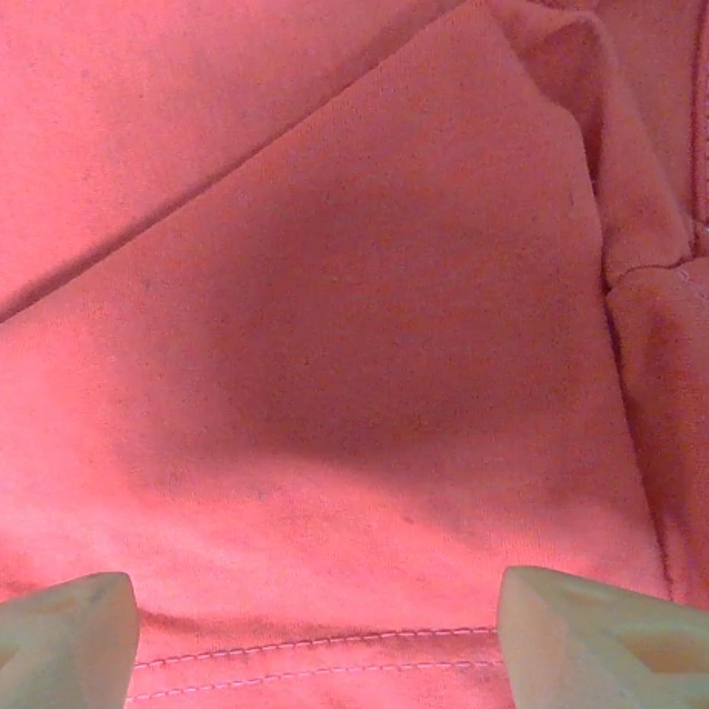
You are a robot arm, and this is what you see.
Which way is the orange cloth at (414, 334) from the gripper, left or right?
A: left B: right
B: right
30 mm forward along the gripper axis — would that still leave it short of the orange cloth?
A: Yes B: No
A: Yes
